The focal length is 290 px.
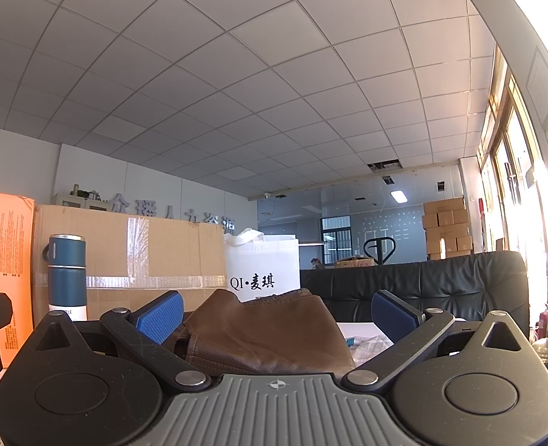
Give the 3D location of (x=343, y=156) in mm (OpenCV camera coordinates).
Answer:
(1007, -970, 4102)

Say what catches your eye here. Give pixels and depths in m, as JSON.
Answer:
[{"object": "brown leather garment", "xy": [264, 332], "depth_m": 0.325}]

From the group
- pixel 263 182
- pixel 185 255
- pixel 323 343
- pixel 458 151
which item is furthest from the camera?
pixel 263 182

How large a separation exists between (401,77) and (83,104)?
10.205 ft

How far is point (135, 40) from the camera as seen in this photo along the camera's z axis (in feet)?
5.56

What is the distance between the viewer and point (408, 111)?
2812 millimetres

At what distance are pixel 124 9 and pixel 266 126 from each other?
2.11m

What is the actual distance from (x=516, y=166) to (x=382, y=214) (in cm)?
324.8

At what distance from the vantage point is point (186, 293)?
0.54 metres

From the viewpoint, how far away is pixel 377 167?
4.48 meters

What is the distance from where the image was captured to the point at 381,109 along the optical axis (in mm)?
2820

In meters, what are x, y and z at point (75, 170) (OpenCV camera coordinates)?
(-2.655, -0.698, 3.214)

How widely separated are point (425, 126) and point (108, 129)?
12.475ft

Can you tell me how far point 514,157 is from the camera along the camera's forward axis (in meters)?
2.12

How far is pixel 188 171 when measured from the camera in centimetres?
447.0

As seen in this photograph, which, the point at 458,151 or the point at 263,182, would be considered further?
the point at 263,182

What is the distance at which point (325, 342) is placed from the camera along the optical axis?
0.31m

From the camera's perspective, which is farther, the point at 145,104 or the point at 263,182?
the point at 263,182
